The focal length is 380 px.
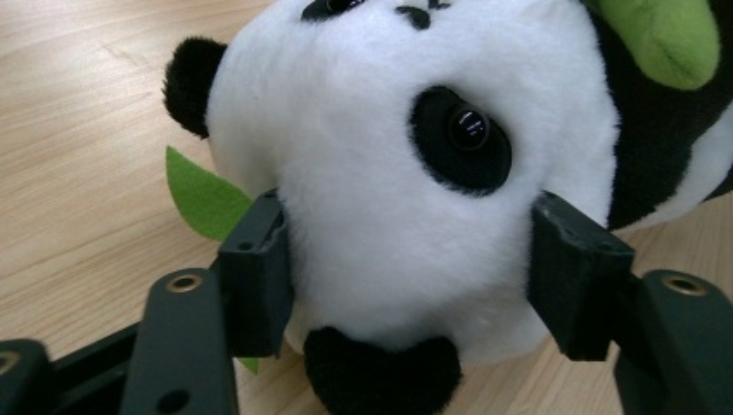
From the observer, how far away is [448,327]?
0.096 m

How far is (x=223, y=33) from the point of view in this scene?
9.49 inches

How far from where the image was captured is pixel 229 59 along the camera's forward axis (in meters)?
0.115

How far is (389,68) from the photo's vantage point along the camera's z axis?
89 mm

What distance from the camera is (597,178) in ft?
0.340

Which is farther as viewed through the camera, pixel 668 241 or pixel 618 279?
pixel 668 241

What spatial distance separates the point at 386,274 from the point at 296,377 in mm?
65

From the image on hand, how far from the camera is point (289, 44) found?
3.95 inches

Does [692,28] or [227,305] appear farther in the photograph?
[692,28]

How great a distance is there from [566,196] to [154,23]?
0.835 feet

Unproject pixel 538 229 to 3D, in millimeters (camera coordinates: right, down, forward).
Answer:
(38, 5, 83)

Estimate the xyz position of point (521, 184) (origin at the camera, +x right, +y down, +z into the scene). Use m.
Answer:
(0.039, -0.006, 0.095)

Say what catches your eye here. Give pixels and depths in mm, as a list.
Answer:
- plush panda [389, 192]: 89 mm

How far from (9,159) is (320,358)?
0.541 feet

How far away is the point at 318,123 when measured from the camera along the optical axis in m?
0.091

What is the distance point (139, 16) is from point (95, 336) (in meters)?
0.203

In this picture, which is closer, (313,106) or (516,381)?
(313,106)

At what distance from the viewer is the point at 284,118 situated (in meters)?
0.099
